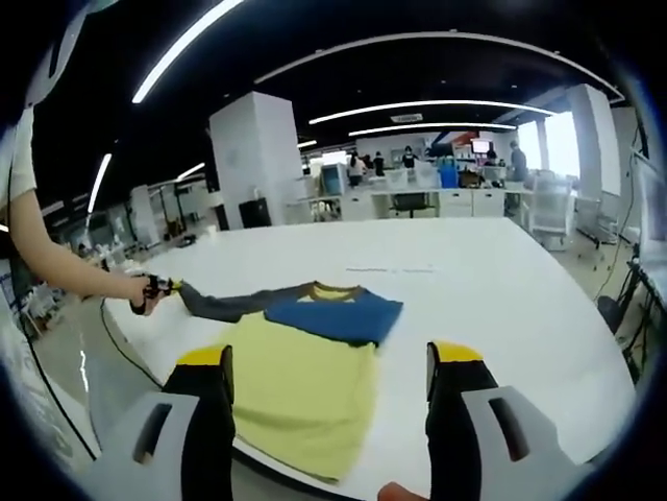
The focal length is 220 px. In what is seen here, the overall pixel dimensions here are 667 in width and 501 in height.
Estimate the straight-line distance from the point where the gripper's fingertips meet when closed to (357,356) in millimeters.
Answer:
254

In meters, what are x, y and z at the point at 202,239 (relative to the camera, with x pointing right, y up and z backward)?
(-1.057, 0.098, -1.636)

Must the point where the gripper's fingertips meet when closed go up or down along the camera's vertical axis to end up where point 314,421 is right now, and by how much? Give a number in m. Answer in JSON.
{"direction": "down", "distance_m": 0.175}

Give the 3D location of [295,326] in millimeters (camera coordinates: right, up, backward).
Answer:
(-72, -161, -453)

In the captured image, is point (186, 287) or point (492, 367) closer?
point (492, 367)

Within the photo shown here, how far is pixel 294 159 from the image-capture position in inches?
136.99

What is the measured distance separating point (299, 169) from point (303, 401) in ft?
12.359

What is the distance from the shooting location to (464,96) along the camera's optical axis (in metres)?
3.478

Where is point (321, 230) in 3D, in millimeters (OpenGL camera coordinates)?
(-40, 114, -1190)

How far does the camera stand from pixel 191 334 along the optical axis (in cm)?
45.8

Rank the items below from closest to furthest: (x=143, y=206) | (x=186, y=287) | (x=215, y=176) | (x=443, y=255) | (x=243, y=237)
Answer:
(x=186, y=287)
(x=443, y=255)
(x=243, y=237)
(x=215, y=176)
(x=143, y=206)

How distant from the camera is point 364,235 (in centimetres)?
99.3

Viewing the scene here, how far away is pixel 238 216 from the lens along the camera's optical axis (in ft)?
11.011

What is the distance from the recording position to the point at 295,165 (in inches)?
138.57

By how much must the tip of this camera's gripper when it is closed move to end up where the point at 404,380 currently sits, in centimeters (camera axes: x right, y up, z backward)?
(10.4, -14.1, -15.3)

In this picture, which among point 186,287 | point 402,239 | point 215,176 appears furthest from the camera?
point 215,176

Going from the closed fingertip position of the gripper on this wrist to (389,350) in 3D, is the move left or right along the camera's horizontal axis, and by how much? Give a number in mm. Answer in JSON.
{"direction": "right", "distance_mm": 94}

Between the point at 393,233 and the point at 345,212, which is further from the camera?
the point at 345,212

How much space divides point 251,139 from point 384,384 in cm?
331.4

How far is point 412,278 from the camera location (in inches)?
22.29

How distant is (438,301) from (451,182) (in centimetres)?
225.2

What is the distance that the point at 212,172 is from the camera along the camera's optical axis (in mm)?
3281

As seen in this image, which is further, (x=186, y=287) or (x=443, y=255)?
(x=443, y=255)

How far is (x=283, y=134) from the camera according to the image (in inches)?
126.42

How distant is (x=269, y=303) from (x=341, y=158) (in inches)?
208.94

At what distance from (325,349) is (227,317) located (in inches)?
11.48

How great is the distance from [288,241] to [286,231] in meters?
0.235
